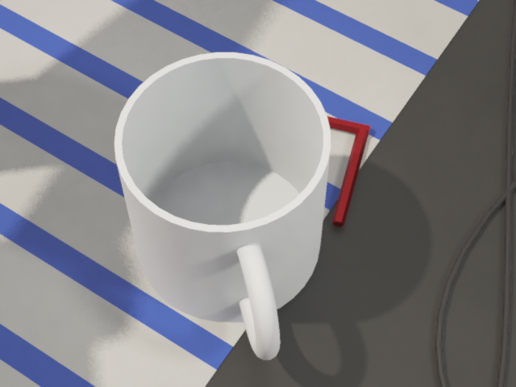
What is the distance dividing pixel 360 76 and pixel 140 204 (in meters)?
0.18

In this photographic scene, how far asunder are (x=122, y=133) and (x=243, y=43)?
15.4 centimetres

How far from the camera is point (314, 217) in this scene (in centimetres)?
42.3

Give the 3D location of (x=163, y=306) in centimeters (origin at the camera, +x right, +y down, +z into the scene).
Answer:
(-4.4, 5.3, 46.7)

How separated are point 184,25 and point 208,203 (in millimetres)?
118

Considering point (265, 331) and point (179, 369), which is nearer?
point (265, 331)

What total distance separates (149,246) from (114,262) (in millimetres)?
57

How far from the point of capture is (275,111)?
0.46 metres

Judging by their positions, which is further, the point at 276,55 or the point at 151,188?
the point at 276,55

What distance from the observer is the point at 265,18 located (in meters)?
0.56

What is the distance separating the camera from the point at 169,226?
1.297 ft

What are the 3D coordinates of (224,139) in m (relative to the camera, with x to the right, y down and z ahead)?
(-0.016, -0.026, 0.487)

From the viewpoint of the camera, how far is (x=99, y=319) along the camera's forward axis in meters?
0.46

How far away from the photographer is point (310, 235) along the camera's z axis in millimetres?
432

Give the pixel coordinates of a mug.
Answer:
(226, 172)

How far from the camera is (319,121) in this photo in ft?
1.37

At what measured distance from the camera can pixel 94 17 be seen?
0.56 m
